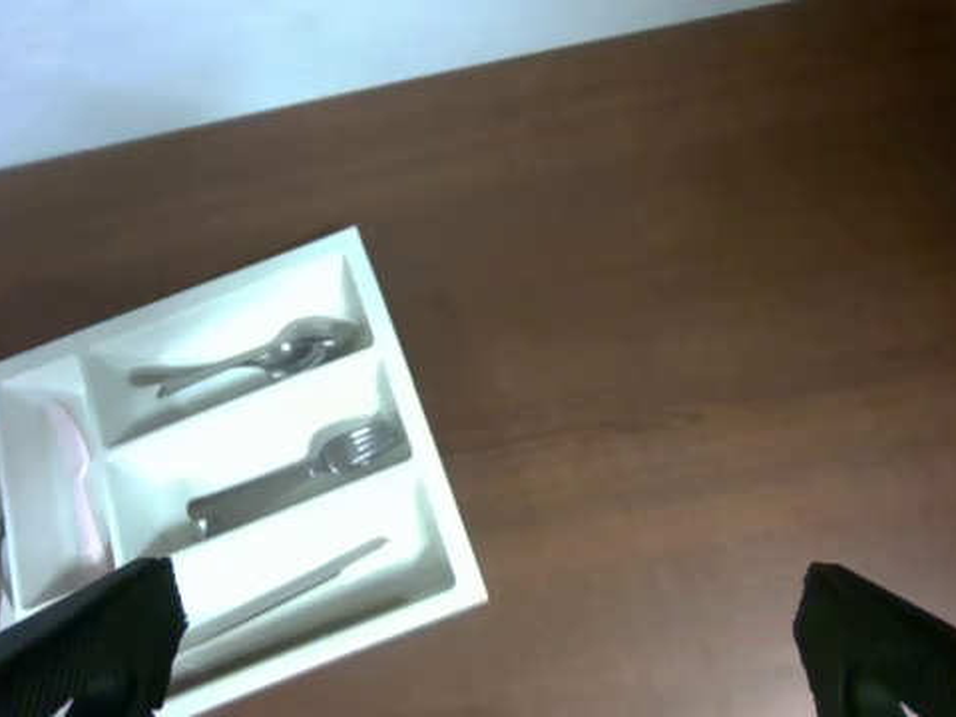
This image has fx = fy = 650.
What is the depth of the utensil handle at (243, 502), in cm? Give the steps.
Physical span ≈ 9.6 cm
Edges: (192, 521), (301, 483)
Span in pixels = √((301 − 192)² + (521 − 483)²) = 115 px
Distance = focal length × physical span ÷ span in pixels = 650 × 9.6 ÷ 115 = 54.3 cm
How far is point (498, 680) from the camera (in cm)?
48.4
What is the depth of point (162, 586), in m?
0.091
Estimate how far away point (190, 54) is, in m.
0.621
